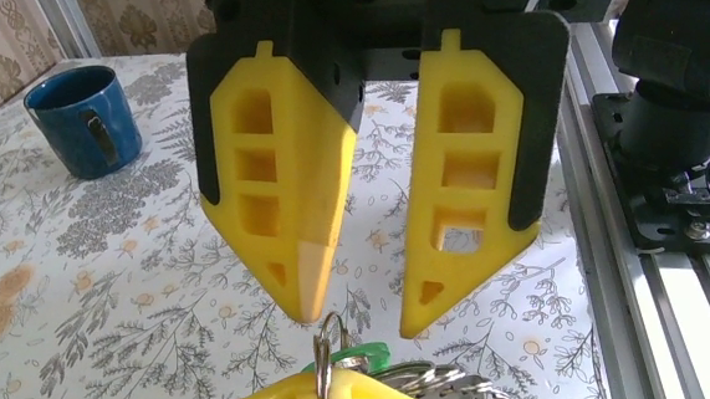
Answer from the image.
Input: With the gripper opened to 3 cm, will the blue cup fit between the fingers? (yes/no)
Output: no
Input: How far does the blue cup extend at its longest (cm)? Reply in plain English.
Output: The longest measurement of the blue cup is around 11.7 cm.
